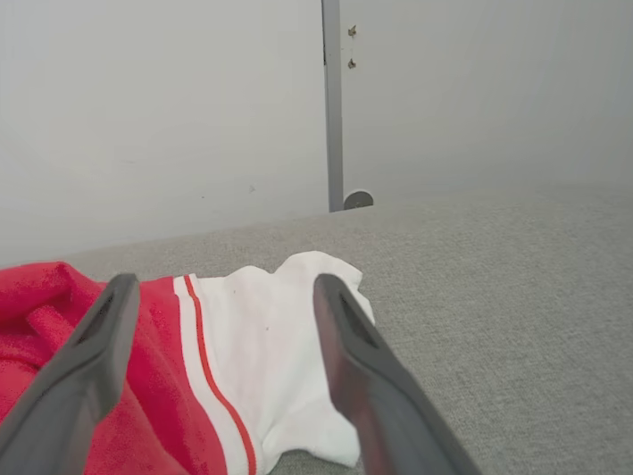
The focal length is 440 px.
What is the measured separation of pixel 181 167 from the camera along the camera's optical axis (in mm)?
534

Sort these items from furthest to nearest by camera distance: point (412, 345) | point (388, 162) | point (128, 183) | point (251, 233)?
1. point (388, 162)
2. point (128, 183)
3. point (251, 233)
4. point (412, 345)

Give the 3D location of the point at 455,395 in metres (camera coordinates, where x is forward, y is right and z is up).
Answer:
(0.212, 0.061, -0.071)

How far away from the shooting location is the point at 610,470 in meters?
0.185

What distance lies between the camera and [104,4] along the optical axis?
44.2 cm

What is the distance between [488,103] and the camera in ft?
2.159

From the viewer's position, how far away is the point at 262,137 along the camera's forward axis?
1.791 ft

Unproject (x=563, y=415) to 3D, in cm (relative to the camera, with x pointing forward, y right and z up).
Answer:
(20.5, 10.1, -7.4)

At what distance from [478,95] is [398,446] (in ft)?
2.141

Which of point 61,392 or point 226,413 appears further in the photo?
point 226,413

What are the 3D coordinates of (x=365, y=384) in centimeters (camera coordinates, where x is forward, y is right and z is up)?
(8.2, 0.8, -2.6)

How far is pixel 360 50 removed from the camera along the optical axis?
0.589 metres

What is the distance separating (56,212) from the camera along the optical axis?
51.4cm

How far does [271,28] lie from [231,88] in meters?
0.079

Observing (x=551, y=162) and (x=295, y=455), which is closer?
(x=295, y=455)

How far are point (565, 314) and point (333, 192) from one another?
392 mm

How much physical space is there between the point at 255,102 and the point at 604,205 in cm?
35.0

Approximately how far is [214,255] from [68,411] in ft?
0.881

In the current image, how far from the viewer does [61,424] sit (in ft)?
0.204

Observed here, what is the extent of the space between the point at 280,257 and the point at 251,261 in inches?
0.85

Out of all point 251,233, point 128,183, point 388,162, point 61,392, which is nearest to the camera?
point 61,392

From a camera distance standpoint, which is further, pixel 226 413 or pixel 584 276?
pixel 584 276

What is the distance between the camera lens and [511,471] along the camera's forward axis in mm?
182
